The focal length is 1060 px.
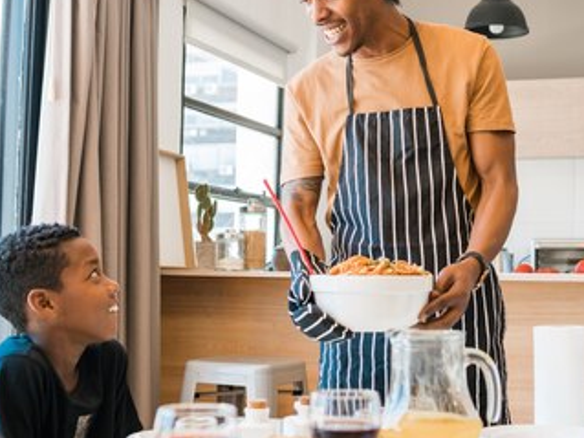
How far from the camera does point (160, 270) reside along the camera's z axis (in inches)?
163

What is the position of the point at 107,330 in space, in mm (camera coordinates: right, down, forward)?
(-375, 227, 2199)

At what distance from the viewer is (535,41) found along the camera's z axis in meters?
6.46

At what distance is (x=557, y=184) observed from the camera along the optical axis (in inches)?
248

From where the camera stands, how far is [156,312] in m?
4.02

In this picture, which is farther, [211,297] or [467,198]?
[211,297]

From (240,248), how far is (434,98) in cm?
245

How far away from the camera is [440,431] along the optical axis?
3.74 feet

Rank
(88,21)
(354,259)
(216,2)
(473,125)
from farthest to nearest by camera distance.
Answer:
(216,2) > (88,21) > (473,125) > (354,259)

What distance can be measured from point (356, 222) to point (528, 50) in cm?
471

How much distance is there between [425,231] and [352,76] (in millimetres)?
354

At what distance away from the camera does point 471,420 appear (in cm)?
115

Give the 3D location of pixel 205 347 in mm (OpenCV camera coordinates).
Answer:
(-334, 500, 4190)

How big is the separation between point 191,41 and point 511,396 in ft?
8.56

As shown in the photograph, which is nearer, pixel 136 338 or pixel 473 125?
pixel 473 125

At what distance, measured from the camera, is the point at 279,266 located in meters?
4.30

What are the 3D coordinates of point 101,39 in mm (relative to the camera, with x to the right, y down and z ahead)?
(-665, -630, 3745)

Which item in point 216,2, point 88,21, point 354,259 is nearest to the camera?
point 354,259

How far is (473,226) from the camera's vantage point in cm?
202

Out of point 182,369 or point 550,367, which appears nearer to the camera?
point 550,367

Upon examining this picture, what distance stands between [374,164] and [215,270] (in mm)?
2220

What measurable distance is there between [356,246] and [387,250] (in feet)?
0.27

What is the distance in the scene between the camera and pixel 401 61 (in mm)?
2067
